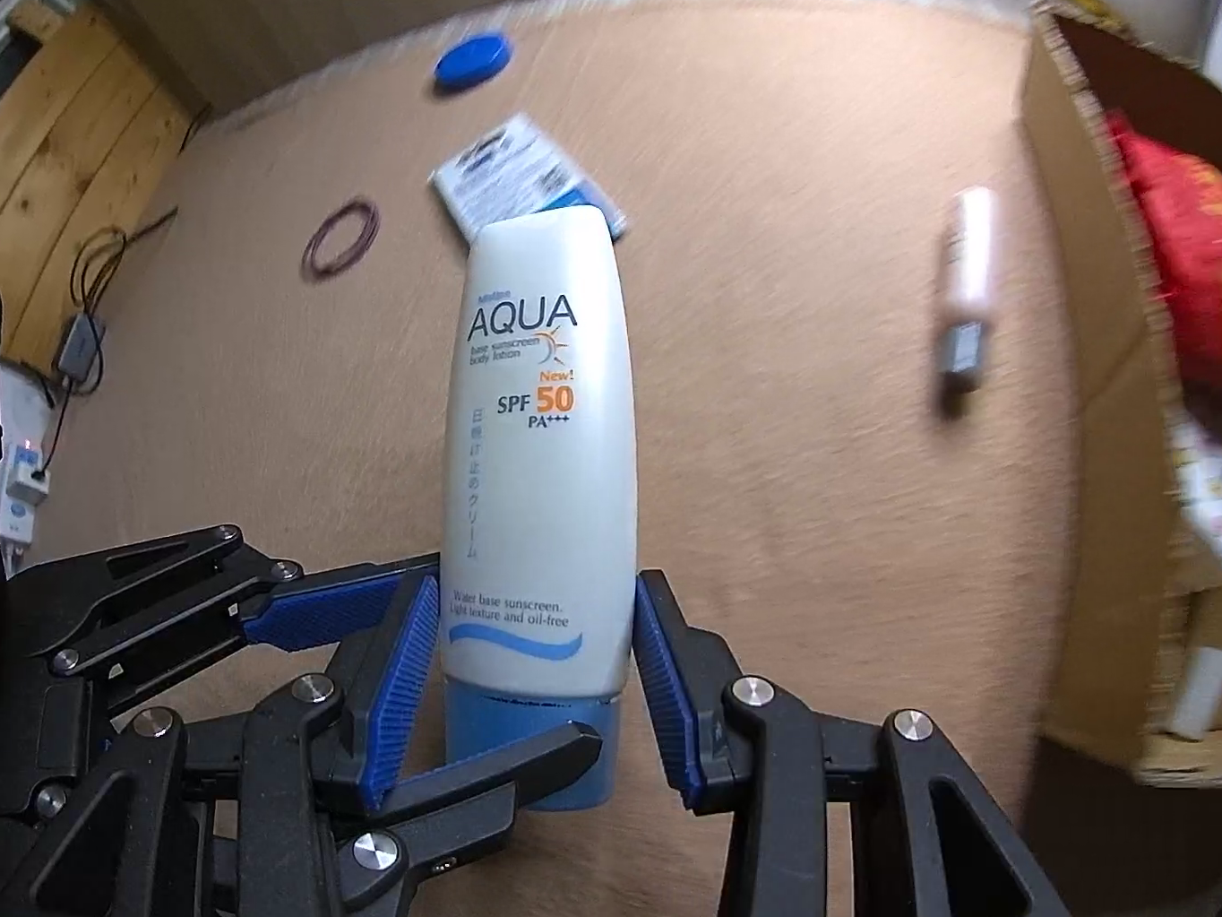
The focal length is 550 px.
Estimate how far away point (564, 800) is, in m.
0.107
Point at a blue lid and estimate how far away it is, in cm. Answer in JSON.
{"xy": [473, 61], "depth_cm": 28.3}
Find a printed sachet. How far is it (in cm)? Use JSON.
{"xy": [519, 183], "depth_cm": 23.4}
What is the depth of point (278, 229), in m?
0.332
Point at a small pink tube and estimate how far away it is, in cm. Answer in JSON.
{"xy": [970, 285], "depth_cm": 12.8}
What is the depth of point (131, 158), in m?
0.491
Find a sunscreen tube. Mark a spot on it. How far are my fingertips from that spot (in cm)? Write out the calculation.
Where the fingertips would meet: at (535, 594), depth ≈ 12.9 cm
Sunscreen tube: at (536, 447), depth ≈ 11.6 cm
Ahead = object depth - fingertip depth = 11.6 - 12.9 = -1.3 cm
Right of the fingertips ≈ 0.0 cm
Down from the fingertips ≈ -3.5 cm
Total distance = √(ahead² + right² + down²) = √((-1.3)² + 0.0² + (-3.5)²) = 3.7 cm
